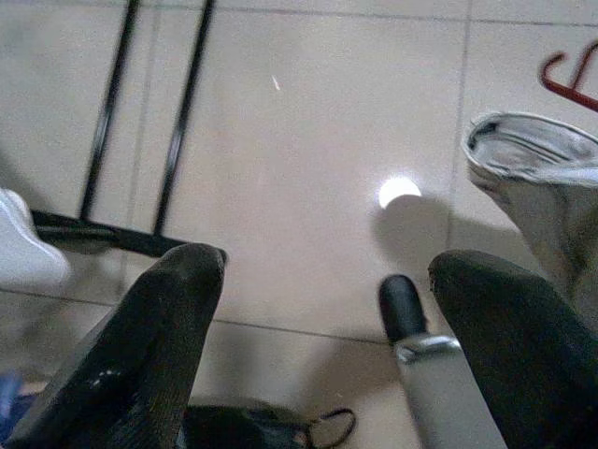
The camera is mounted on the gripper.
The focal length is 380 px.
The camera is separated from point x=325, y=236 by 26.2 inches.
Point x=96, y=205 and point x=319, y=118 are 17.6 inches apart.
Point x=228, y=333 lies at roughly 27.1 inches from the camera.
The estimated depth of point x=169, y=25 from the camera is 26.8 inches.
